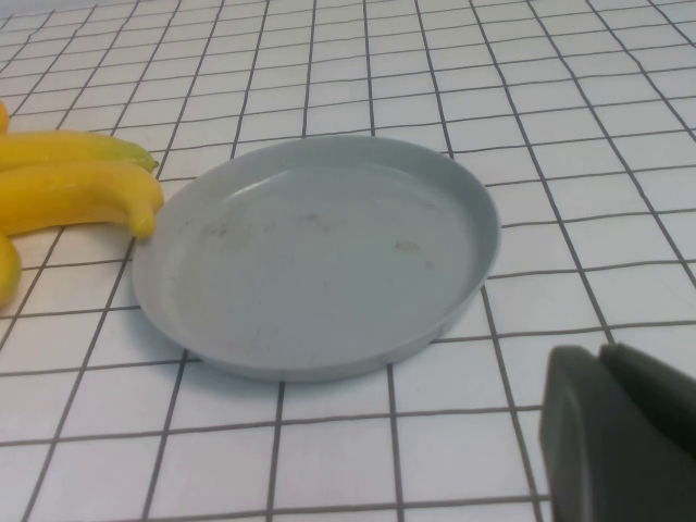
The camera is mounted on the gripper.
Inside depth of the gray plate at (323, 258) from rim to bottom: 1.5 cm
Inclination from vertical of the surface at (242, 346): 88 degrees
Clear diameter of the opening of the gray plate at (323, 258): 18.3 cm
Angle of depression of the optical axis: 40 degrees
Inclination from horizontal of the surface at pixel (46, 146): 17 degrees
